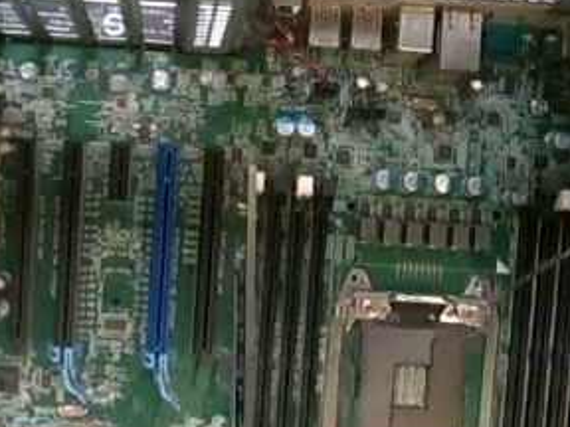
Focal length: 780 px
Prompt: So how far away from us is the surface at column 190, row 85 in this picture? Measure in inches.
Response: ~13.7 in

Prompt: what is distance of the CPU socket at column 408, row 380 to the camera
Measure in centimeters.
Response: ~35.7 cm

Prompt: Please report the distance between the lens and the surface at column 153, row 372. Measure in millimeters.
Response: ~342 mm

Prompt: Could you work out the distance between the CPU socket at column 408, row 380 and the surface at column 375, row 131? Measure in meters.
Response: ~0.113 m

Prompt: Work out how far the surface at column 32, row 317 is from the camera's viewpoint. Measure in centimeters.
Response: ~33.3 cm

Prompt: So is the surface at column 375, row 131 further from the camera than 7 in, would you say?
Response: Yes

